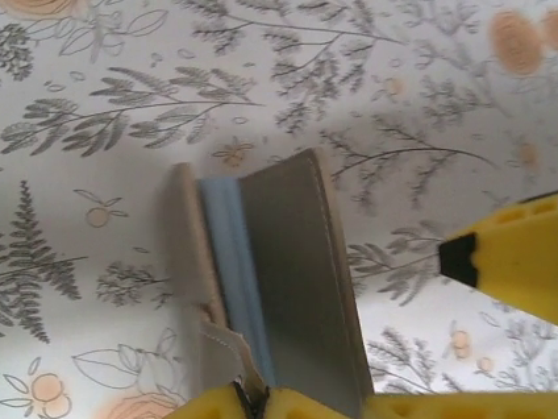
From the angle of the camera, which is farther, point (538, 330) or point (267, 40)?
point (538, 330)

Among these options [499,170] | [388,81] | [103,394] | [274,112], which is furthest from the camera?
[499,170]

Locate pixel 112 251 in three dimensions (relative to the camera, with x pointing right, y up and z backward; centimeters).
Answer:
(-6.6, -1.6, -19.9)

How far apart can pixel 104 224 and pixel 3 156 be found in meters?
0.04

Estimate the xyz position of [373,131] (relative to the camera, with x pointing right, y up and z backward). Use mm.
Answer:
(46, 39, -259)

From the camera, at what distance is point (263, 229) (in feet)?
0.55

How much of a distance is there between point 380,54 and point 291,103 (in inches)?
2.38

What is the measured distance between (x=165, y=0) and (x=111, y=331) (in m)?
0.14

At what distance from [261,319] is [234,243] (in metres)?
0.03

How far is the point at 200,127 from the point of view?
0.728 feet

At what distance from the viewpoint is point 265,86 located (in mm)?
238

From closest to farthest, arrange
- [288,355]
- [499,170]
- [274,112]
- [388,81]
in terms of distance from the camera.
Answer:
1. [288,355]
2. [274,112]
3. [388,81]
4. [499,170]

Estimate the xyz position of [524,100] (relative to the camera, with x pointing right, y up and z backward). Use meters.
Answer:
(0.141, 0.062, -0.305)

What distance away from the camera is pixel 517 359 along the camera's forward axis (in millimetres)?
274

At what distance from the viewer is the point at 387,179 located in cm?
25.8

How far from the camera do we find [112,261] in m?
0.20

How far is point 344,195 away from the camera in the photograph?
24.6cm

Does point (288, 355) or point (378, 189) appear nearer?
point (288, 355)

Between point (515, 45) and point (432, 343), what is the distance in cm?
18.1

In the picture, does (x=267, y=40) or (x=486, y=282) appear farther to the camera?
(x=267, y=40)

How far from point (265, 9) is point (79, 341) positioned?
169mm

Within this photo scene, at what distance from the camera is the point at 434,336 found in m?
0.26

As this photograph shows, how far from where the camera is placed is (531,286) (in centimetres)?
19.8
